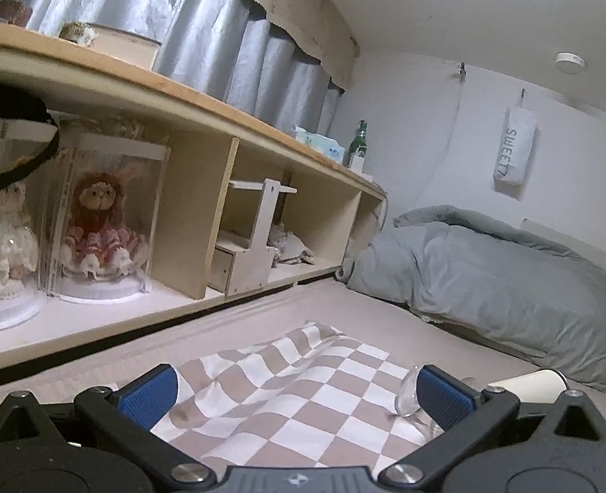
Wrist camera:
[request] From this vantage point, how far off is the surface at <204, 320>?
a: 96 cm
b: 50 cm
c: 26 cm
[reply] b: 50 cm
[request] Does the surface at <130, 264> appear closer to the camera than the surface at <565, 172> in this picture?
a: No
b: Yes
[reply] b: Yes
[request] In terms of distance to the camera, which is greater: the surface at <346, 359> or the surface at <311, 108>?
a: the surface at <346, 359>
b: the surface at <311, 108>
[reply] b: the surface at <311, 108>
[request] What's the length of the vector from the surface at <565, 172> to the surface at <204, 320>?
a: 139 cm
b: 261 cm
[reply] a: 139 cm
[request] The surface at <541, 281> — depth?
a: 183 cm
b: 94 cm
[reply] b: 94 cm
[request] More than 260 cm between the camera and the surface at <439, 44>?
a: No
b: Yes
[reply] a: No
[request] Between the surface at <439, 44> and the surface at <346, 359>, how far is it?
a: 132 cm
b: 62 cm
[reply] a: 132 cm
